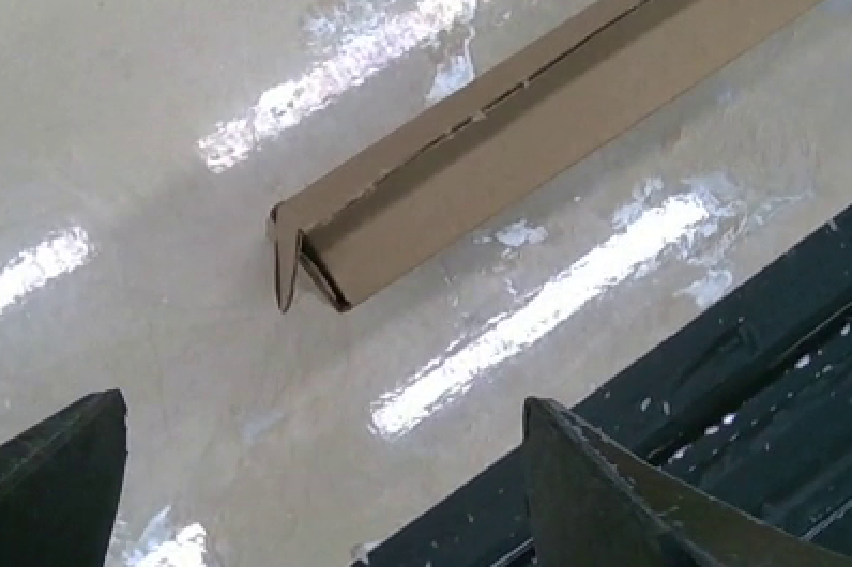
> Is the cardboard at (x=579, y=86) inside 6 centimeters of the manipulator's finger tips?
No.
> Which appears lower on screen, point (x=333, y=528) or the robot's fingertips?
Point (x=333, y=528).
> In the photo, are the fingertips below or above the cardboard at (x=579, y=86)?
Below.
